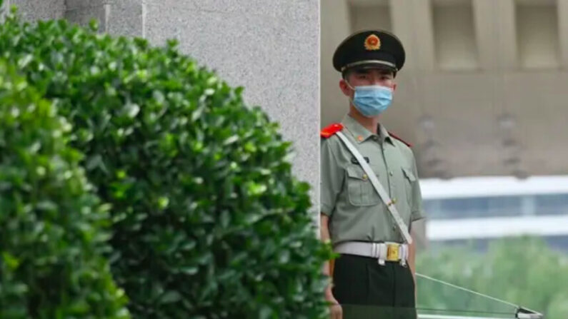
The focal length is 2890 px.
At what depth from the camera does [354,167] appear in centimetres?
1198

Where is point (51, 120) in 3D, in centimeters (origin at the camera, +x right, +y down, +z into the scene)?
(-51, -9, 639)

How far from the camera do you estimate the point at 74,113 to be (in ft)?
24.3

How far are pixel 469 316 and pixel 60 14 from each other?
2.98 meters

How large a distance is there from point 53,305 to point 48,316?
5 centimetres

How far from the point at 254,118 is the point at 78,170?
63.9 inches

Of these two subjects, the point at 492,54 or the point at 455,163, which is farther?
the point at 455,163

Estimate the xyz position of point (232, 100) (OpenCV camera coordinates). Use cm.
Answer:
(-14, -16, 794)

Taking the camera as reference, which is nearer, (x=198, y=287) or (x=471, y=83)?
(x=198, y=287)

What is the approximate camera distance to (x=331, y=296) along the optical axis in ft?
35.5

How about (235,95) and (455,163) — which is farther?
(455,163)

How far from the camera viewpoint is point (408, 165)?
12.3 metres

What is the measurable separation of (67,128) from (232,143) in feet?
3.62

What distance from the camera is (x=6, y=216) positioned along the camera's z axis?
599 centimetres

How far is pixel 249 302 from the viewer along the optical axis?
741 centimetres

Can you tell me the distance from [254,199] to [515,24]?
3404 centimetres

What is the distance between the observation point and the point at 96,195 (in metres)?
7.19

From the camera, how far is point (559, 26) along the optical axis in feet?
129

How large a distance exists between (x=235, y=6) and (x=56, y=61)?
11.8 feet

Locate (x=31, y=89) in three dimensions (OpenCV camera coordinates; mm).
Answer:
(-580, -161, 6628)

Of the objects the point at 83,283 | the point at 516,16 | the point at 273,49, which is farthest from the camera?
the point at 516,16

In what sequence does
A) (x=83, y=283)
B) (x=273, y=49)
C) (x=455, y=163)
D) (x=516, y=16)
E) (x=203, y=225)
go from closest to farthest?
(x=83, y=283) < (x=203, y=225) < (x=273, y=49) < (x=516, y=16) < (x=455, y=163)

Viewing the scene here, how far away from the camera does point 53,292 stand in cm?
622
